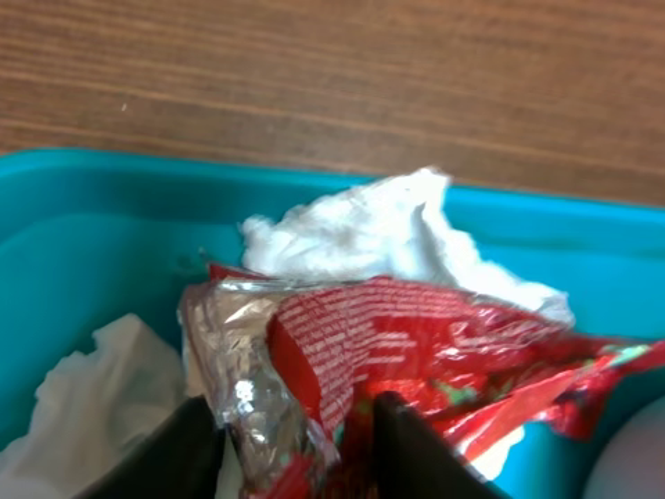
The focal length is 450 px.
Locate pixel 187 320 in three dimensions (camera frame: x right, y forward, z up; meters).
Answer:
(-0.027, 0.083, -0.013)

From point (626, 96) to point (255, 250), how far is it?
0.487ft

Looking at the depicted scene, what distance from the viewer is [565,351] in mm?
123

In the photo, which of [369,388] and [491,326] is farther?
[491,326]

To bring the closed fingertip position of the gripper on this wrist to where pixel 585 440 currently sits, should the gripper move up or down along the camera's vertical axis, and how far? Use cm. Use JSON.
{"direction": "down", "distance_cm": 2.8}

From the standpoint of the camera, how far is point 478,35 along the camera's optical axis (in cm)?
15.7

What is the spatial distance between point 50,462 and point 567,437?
14.9 centimetres

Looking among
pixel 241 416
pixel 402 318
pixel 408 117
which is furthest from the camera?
pixel 408 117

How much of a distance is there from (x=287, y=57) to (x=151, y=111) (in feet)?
0.148

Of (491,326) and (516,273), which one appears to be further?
(516,273)

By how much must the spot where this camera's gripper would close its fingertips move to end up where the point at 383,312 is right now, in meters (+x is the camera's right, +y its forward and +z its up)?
(0.018, 0.002, 0.021)

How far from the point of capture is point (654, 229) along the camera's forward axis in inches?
5.97

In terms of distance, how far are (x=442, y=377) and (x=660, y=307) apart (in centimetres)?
11.0

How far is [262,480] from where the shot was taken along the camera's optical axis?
2.84 inches

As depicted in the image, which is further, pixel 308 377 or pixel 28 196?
pixel 28 196

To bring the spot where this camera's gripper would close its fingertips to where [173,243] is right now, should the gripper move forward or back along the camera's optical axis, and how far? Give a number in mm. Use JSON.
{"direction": "forward", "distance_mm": 31}

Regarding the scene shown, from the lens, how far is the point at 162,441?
0.066m

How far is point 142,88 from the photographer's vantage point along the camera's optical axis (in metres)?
0.129

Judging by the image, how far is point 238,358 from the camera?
0.078 metres

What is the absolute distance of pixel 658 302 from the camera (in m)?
0.165

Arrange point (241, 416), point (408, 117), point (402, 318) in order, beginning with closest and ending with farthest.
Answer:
1. point (241, 416)
2. point (402, 318)
3. point (408, 117)

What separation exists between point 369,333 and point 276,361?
0.023 metres

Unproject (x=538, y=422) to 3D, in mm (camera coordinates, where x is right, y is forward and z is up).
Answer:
(67, 152, -57)

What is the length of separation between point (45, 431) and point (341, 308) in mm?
68

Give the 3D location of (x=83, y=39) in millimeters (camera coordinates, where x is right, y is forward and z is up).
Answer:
(-72, 125, 61)

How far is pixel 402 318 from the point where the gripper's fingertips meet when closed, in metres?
0.030

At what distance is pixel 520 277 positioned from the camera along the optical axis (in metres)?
0.152
